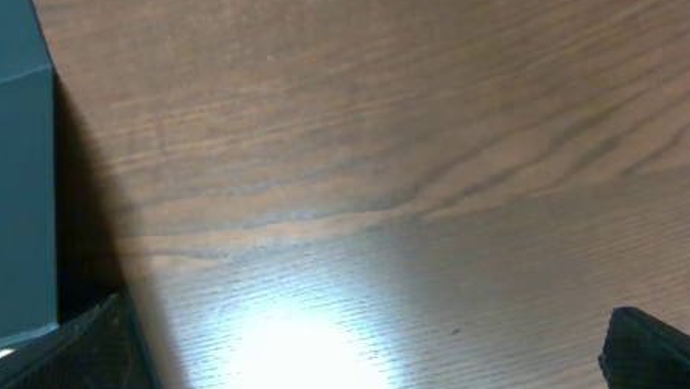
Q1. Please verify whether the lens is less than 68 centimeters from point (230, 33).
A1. yes

